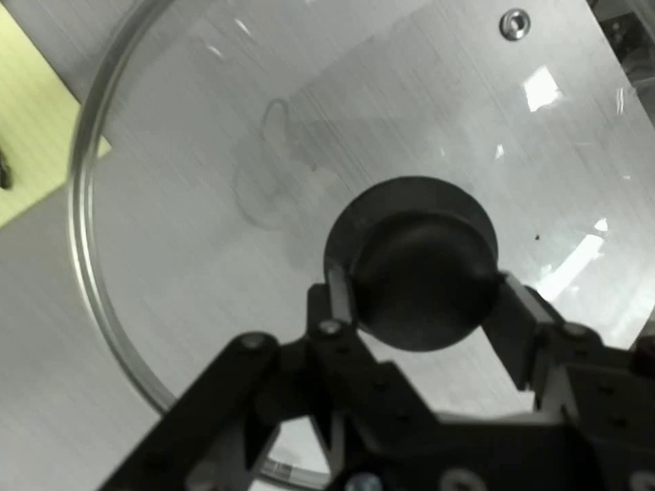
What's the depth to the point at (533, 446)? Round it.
0.09 m
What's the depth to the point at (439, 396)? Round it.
0.37 m
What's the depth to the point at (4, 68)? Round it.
0.31 m
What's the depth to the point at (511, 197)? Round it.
0.34 m
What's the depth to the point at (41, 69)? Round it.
0.31 m
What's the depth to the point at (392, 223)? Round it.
0.16 m
